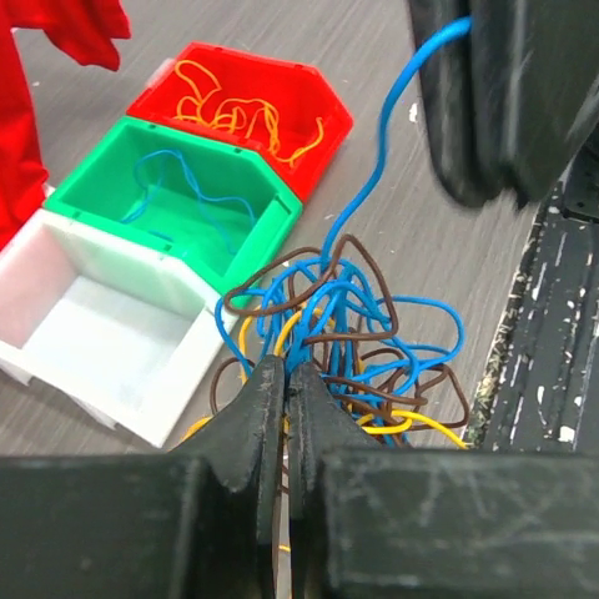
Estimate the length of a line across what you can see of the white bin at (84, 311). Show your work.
True span ~ 12.1 cm
Edge pixels: (53, 386), (126, 242)
Apparent span = sqrt((126 - 53)**2 + (386 - 242)**2) = 161 px
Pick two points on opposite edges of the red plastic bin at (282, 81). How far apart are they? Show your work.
True span ~ 18.5 cm
Edge pixels: (168, 65), (337, 149)
Apparent span = sqrt((337 - 168)**2 + (149 - 65)**2) = 189 px
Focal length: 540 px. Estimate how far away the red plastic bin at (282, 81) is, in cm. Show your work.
Distance from the camera = focal length * true span / apparent span = 540 * 18.5 / 189 = 52.9 cm
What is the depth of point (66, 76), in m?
0.66
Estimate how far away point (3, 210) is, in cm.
52.0
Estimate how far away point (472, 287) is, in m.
0.46
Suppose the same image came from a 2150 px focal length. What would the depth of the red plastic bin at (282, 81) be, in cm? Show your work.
Distance from the camera = focal length * true span / apparent span = 2150 * 18.5 / 189 = 210.4 cm
